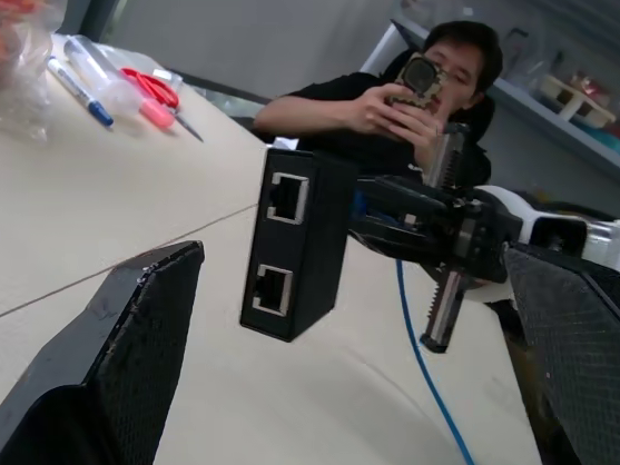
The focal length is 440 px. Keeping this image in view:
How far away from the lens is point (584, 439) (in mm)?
72

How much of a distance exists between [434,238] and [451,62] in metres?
0.901

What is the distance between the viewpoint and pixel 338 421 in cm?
31.4

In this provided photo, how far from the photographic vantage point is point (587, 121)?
1428 mm

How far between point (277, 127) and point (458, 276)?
801 millimetres

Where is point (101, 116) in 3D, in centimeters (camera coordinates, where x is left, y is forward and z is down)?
(23.0, 48.1, -12.9)

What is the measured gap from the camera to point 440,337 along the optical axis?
23.8 cm

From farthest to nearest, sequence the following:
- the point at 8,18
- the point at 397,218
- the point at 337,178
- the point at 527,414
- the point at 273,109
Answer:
the point at 273,109 → the point at 527,414 → the point at 8,18 → the point at 397,218 → the point at 337,178

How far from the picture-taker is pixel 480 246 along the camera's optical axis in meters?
0.208

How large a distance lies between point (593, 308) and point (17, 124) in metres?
0.440

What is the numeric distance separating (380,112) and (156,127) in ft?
1.311

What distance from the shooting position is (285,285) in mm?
130

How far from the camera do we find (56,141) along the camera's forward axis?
0.393m

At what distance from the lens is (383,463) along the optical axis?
0.306 meters

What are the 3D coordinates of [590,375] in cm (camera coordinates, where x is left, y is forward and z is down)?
(-4.5, 7.0, 2.3)

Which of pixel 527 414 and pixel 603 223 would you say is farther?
pixel 527 414

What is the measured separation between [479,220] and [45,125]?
1.286 feet

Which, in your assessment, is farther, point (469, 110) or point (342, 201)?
point (469, 110)

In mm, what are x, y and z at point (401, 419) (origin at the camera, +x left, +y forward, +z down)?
(-74, 357, 152)

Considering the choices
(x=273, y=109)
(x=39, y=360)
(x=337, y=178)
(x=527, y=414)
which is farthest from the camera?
(x=273, y=109)

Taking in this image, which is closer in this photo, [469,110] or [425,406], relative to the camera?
[425,406]

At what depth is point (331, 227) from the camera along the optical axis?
0.144 m
